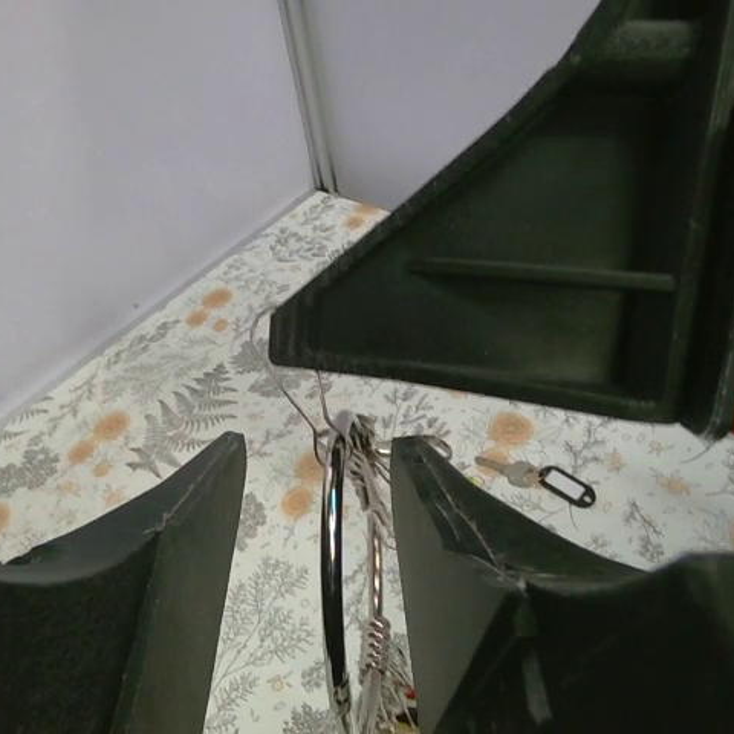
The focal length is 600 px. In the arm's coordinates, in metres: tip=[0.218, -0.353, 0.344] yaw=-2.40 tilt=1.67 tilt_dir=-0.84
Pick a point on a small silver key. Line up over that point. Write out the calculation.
Small silver key: pixel (520, 474)
Spot straight below the gripper: (314, 449)
Error right in the image ≈ 0.125 m
Error up in the image ≈ 0.211 m (measured parallel to the ground, though from here the point appears below the landing spot)
Image right, in the arm's axes = (cos(yaw), sin(yaw)) = (cos(-2.40), sin(-2.40)) = (-0.737, -0.675)
Image up, in the arm's axes = (-sin(yaw), cos(yaw)) = (0.675, -0.737)
Move = error right · image right + error up · image up = 0.125 · (-0.737, -0.675) + 0.211 · (0.675, -0.737) = (0.050, -0.240) m
Target = tip + move = (0.218, -0.353) + (0.050, -0.240) = (0.268, -0.593) m
Length of the move = √(0.050² + (-0.240)²) = 0.245 m
Lined up already (within 0.02 m)? 0.245 ≥ 0.02, so no
